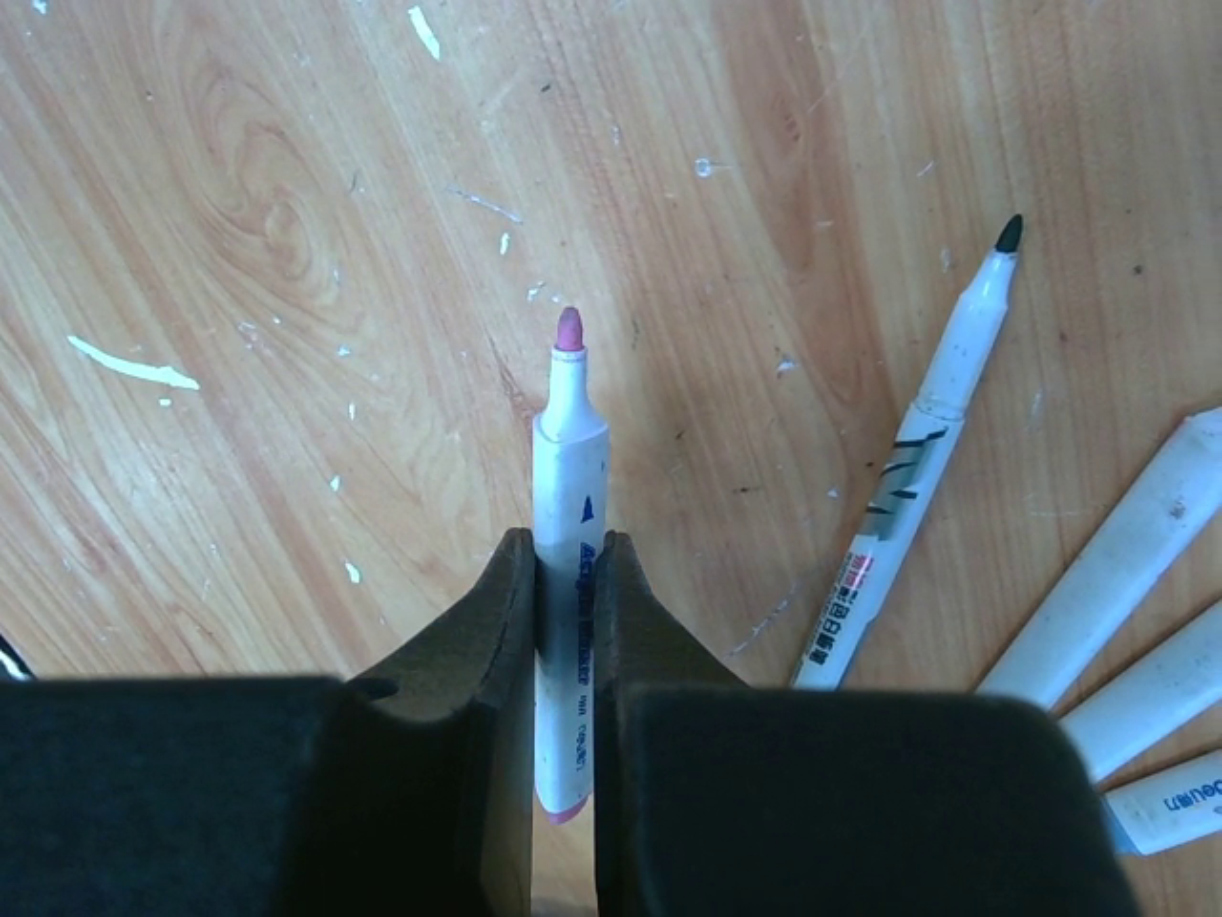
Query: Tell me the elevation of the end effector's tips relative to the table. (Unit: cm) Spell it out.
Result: two centimetres
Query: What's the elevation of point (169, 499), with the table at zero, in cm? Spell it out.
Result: zero centimetres
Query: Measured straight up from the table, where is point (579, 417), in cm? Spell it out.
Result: three centimetres
